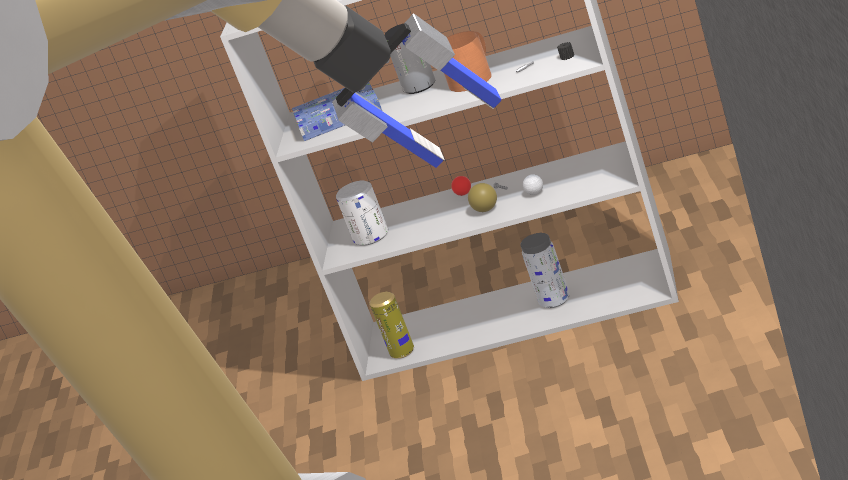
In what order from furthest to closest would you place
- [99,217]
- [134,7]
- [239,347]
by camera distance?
[239,347]
[134,7]
[99,217]

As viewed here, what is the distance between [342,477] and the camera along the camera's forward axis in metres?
1.11

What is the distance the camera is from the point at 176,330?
0.98 metres

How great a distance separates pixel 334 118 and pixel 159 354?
1991 mm

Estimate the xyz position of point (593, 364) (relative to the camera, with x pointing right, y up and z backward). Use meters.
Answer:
(0.319, -0.234, -2.932)

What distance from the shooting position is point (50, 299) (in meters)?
0.92

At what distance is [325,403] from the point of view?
312.1cm

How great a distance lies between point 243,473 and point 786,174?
0.41m

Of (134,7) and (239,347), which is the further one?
(239,347)

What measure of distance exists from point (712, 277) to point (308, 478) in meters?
2.05

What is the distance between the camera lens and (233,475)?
1.04 m

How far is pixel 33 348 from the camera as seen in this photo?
3.78 metres

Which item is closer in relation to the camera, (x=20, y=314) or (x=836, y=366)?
(x=20, y=314)

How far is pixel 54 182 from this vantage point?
892 millimetres

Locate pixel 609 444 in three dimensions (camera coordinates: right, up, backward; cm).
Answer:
(32.2, -35.5, -270.0)

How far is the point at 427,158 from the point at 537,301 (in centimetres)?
170.2

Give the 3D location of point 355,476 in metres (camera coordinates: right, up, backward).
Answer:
(-0.050, -0.172, -1.132)

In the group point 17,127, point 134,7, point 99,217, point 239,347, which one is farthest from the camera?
point 239,347

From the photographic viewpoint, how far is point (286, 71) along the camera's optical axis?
3.50 metres

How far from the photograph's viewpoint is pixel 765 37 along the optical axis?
2.859ft

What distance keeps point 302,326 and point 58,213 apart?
2.55m

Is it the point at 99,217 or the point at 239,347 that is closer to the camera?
the point at 99,217

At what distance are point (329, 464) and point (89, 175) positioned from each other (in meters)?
1.10
